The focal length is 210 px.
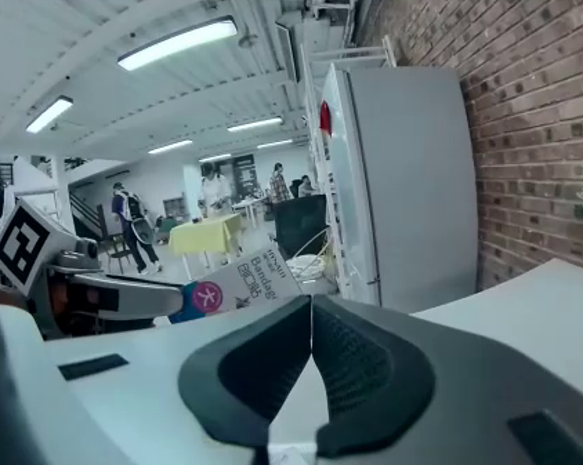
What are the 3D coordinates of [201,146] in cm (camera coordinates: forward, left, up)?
(433.2, 209.0, 187.6)

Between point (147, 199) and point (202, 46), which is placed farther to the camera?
point (147, 199)

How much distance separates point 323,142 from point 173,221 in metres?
4.669

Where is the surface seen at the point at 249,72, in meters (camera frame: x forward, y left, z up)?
(2.765, 0.744, 2.542)

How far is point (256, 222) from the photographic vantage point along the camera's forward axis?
15.287 ft

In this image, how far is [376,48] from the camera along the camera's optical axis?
0.998 meters

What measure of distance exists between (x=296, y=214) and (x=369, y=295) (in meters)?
1.138

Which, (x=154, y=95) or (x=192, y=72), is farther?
(x=154, y=95)

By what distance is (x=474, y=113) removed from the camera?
614mm

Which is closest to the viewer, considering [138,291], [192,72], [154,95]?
[138,291]

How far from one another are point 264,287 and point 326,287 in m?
2.061

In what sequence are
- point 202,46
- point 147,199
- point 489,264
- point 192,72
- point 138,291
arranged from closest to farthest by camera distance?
1. point 138,291
2. point 489,264
3. point 202,46
4. point 192,72
5. point 147,199

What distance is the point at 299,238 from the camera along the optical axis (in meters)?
1.910

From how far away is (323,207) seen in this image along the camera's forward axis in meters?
1.827

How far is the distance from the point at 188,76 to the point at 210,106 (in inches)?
44.46

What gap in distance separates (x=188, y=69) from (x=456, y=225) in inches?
142.01

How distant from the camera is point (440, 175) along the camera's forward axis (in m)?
0.679

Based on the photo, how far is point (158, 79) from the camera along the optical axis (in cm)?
239.5

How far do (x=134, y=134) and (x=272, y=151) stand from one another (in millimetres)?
3266

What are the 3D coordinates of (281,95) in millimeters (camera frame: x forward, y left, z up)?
(3585, 254, 2674)

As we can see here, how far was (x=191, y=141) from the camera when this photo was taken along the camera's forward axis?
4.274 metres

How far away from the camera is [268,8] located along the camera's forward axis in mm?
1441

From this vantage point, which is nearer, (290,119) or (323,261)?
(323,261)
